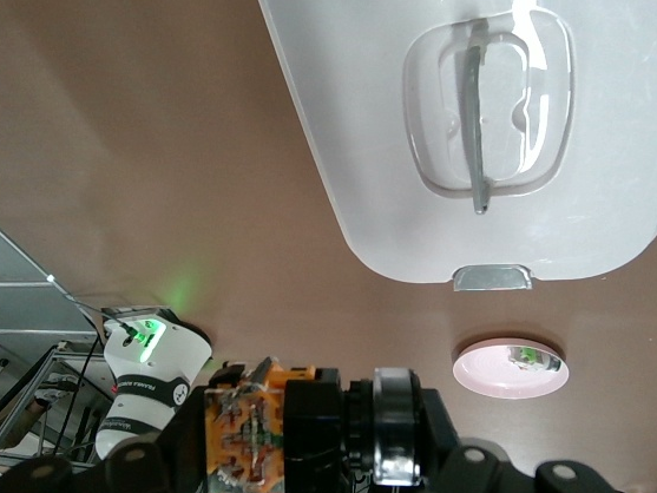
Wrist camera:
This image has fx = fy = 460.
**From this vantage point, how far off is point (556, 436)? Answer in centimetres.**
94.5 centimetres.

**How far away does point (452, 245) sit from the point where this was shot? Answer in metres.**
0.364 metres.

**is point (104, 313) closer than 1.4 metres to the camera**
Yep.

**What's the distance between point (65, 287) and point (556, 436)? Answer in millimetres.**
1024 millimetres.

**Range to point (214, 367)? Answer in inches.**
39.0 inches.

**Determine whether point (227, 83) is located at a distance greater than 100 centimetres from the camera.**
Nope.

